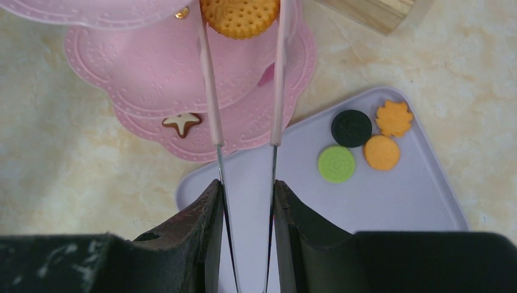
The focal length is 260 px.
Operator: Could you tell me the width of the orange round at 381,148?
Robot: About 0.041 metres.
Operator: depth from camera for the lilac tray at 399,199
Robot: About 0.318 metres.
